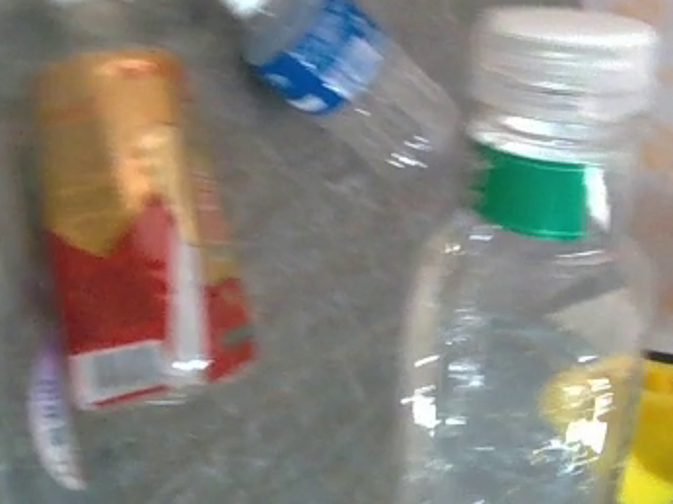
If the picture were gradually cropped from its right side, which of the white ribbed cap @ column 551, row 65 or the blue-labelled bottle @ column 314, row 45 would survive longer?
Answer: The blue-labelled bottle
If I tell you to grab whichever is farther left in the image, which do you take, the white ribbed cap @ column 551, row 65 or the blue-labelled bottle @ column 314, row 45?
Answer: The blue-labelled bottle
